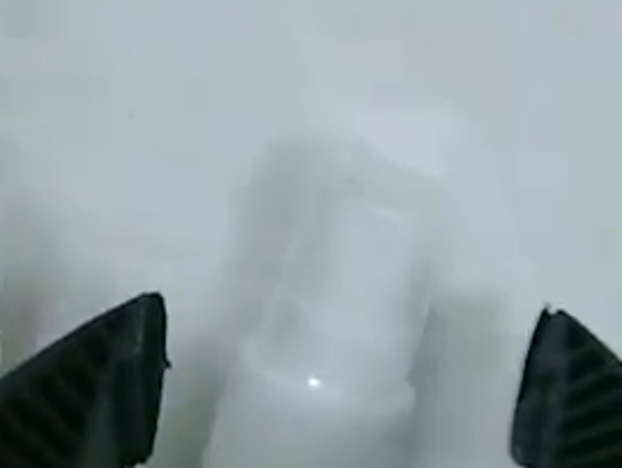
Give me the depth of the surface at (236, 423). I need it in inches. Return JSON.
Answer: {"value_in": 5.1}
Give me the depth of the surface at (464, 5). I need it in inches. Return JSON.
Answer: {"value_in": 5.2}
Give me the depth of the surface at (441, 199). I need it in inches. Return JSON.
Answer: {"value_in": 5.4}
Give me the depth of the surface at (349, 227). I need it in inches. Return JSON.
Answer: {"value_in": 5.2}
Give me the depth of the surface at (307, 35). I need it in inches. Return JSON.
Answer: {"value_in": 5.4}
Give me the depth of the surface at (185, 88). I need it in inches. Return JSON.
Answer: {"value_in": 5.5}
